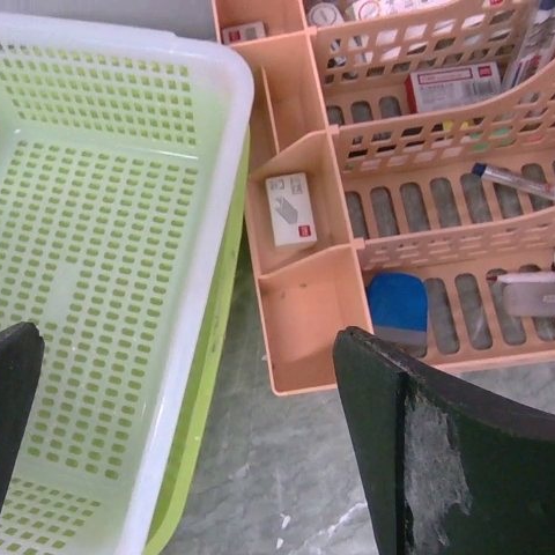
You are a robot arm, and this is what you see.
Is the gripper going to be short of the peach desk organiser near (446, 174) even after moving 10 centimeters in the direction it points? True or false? true
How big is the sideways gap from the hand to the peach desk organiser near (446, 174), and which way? right: 0.198 meters
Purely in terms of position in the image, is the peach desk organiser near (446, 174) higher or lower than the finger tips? higher
